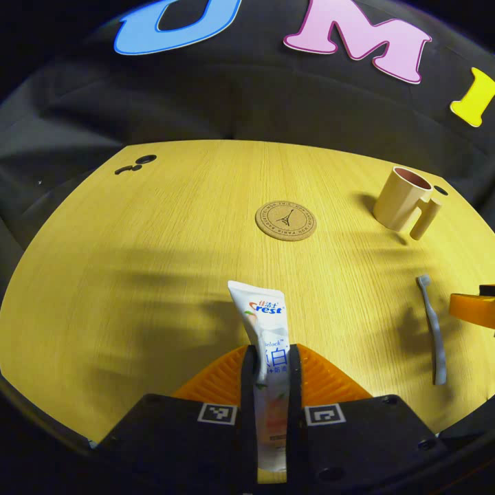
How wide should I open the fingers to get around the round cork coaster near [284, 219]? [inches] Around 3.6 in, I'd say.
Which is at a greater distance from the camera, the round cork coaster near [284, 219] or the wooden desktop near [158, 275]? It would be the round cork coaster.
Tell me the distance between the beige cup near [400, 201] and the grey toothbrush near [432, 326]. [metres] Around 0.222 m, point to point.
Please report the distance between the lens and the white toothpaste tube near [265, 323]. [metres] I'd estimate 0.130 m.
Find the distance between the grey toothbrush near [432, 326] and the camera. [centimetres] The depth is 22.5 cm.
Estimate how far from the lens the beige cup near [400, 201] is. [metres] 0.302 m.
